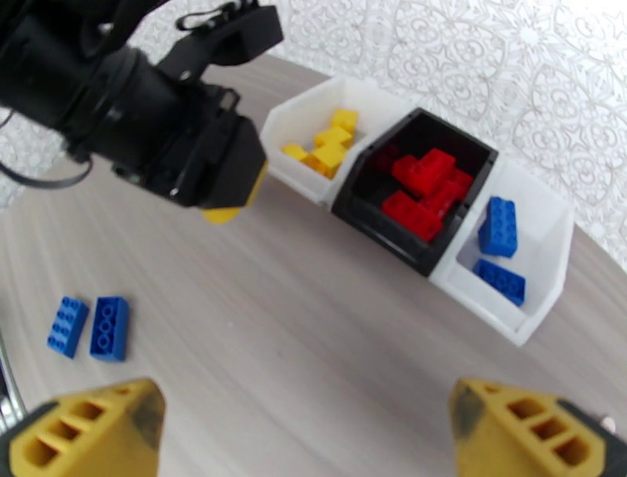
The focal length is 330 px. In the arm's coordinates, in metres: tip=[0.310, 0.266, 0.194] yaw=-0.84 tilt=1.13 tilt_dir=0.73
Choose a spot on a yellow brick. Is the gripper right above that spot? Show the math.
Yellow brick: at (345, 118)
Spot straight below the gripper: (313, 434)
Error right in the picture ≈ 0.048 m
Error up in the picture ≈ 0.377 m
Picture right, in the arm's axes = (cos(yaw), sin(yaw)) = (cos(-0.84), sin(-0.84)) = (0.667, -0.745)
Picture up, in the arm's axes = (-sin(yaw), cos(yaw)) = (0.745, 0.667)
Move = error right × picture right + error up × picture up = 0.048 × (0.667, -0.745) + 0.377 × (0.745, 0.667) = (0.313, 0.216) m
New position = tip + move = (0.310, 0.266) + (0.313, 0.216) = (0.623, 0.482) m
Distance to move = √(0.313² + 0.216²) = 0.380 m
Lined up (within 0.02 m)? 0.380 ≥ 0.02, so no
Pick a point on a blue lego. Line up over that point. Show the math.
Blue lego: at (73, 311)
Spot straight below the gripper: (313, 434)
Error right in the picture ≈ -0.253 m
Error up in the picture ≈ 0.089 m
Picture right, in the arm's axes = (cos(yaw), sin(yaw)) = (cos(-0.84), sin(-0.84)) = (0.667, -0.745)
Picture up, in the arm's axes = (-sin(yaw), cos(yaw)) = (0.745, 0.667)
Move = error right × picture right + error up × picture up = -0.253 × (0.667, -0.745) + 0.089 × (0.745, 0.667) = (-0.102, 0.248) m
New position = tip + move = (0.310, 0.266) + (-0.102, 0.248) = (0.208, 0.514) m
Distance to move = √((-0.102)² + 0.248²) = 0.268 m
Lined up before the move (within 0.02 m)? 0.268 ≥ 0.02, so no
